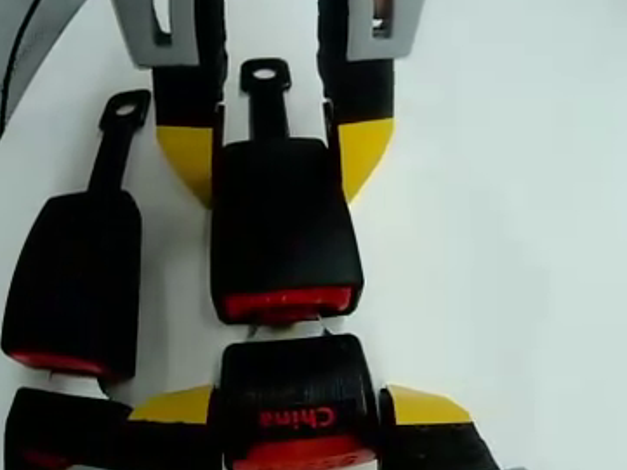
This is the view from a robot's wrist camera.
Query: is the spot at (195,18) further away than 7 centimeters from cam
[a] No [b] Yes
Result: [b]
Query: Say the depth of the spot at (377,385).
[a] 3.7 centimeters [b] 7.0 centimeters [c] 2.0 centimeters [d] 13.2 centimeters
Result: [d]
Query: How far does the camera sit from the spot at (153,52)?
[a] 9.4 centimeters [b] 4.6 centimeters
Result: [a]
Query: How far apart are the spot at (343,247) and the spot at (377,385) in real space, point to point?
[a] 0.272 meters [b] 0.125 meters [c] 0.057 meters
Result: [c]
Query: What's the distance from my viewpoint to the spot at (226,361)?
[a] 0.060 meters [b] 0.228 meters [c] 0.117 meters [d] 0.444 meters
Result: [c]
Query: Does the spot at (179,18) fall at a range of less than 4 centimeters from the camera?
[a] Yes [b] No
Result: [b]
